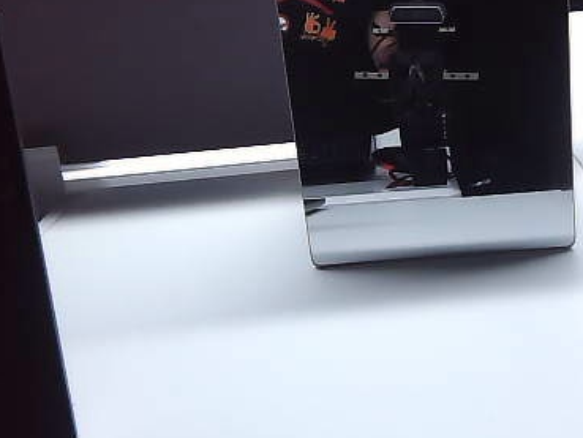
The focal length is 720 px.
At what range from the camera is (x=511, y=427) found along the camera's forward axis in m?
0.350

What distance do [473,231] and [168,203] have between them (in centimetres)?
32.8

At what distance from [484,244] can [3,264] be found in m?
0.317

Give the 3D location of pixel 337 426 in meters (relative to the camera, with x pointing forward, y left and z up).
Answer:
(0.376, -0.024, -0.108)

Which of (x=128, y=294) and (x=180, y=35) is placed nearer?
(x=128, y=294)

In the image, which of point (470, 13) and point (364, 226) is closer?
point (470, 13)

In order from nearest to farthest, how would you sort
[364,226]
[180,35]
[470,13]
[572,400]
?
[572,400], [470,13], [364,226], [180,35]

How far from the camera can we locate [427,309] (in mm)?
465

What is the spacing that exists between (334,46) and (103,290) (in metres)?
0.254

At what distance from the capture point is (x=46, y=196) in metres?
0.788

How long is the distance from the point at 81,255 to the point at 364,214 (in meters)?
0.259

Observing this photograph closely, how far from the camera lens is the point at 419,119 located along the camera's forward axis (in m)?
0.495

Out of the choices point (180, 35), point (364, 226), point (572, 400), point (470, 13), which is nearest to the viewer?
point (572, 400)

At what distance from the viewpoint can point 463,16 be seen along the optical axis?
0.471 meters

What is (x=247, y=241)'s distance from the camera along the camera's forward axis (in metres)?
0.613

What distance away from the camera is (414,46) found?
482mm

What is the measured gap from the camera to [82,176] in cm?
82.1

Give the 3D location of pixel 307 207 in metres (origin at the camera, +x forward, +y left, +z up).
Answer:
(0.531, -0.012, 0.008)

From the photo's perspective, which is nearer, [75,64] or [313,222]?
[313,222]

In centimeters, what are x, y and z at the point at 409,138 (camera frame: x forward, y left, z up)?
(50.0, -8.3, 5.7)

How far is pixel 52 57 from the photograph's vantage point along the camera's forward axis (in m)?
0.768

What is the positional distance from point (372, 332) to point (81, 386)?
0.178m

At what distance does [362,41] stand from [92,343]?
10.67 inches
